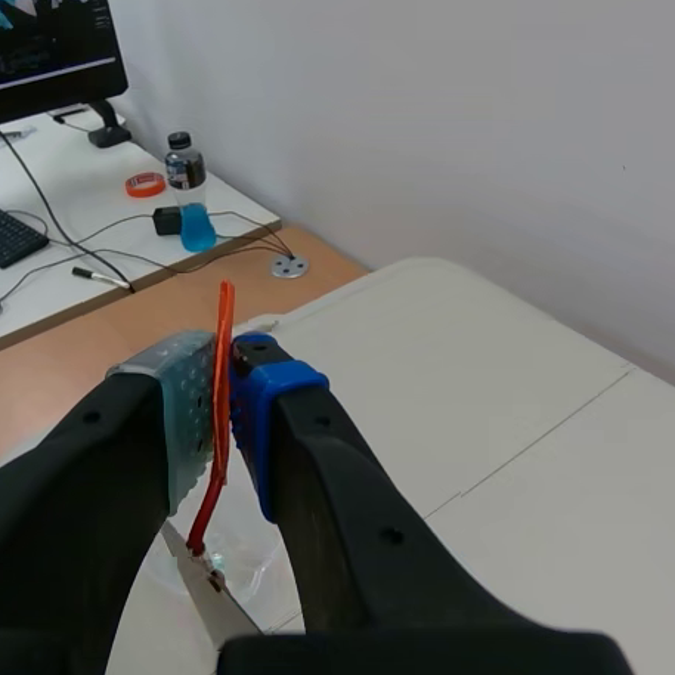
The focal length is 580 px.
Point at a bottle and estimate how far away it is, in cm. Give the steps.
Location: (185, 160)
Endpoints: (180, 131), (198, 251)
Size in pixels = sqrt((198 - 180)^2 + (251 - 131)^2) = 121 px
Actual size: about 23.2 cm
Depth = focal length * actual size / size in pixels = 580 * 23.2 / 121 = 111.2 cm
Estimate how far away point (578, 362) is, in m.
0.535
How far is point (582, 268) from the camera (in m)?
0.675
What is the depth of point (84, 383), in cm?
89.5
